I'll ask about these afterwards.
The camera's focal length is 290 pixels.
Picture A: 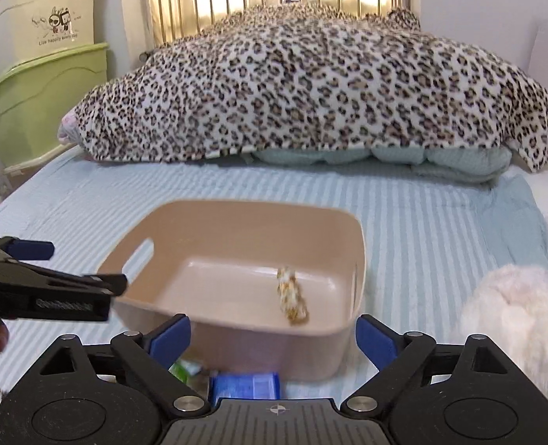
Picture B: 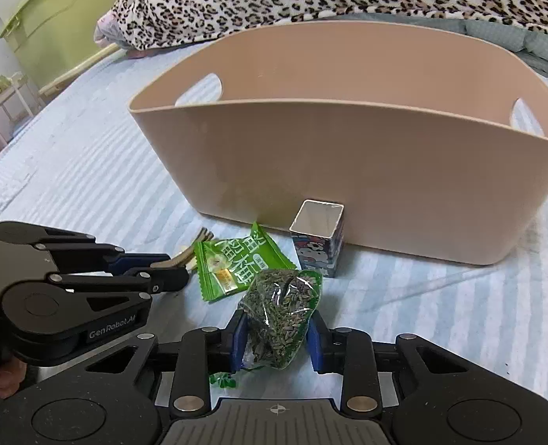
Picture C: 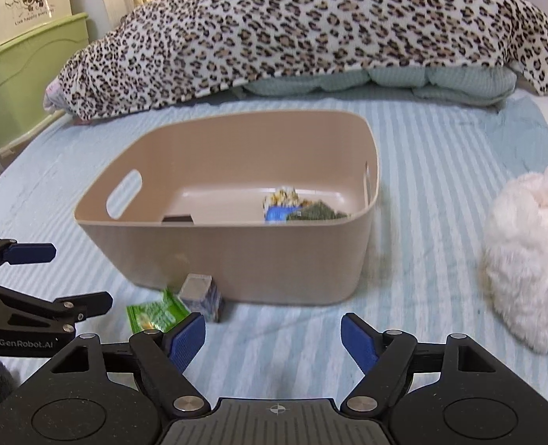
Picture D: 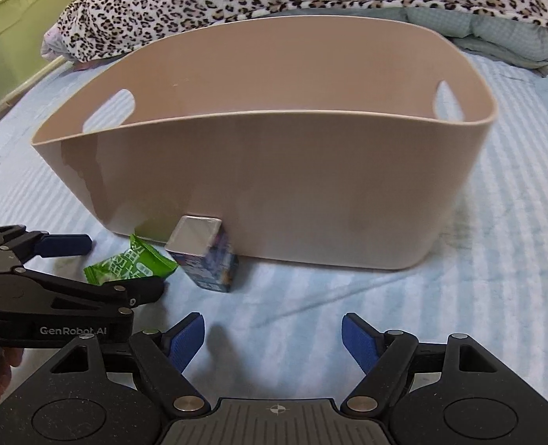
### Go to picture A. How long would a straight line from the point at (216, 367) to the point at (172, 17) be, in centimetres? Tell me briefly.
About 201.3 centimeters apart.

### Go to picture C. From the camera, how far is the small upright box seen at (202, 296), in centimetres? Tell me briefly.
Somewhere near 23.5 centimeters.

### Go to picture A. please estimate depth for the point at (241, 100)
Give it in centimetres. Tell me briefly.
Looks like 64.6 centimeters.

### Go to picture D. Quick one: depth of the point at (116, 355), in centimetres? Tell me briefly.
Roughly 7.4 centimeters from the viewpoint.

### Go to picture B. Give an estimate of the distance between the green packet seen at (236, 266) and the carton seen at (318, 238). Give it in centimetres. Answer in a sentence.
That's roughly 6.9 centimeters.

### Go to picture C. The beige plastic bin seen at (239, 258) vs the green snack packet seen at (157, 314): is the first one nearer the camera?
yes

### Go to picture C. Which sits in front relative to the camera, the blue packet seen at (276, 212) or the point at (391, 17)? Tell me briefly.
Closer: the blue packet seen at (276, 212)

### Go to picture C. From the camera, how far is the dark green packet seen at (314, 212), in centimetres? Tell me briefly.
About 26.4 centimeters.

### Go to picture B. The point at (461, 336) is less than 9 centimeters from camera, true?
no

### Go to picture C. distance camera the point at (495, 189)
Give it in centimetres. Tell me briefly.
Around 34.3 centimeters.

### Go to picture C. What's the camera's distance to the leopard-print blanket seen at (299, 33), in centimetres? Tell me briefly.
About 52.4 centimeters from the camera.

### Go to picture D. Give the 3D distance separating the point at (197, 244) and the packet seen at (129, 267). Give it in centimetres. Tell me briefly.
Roughly 7.4 centimeters.

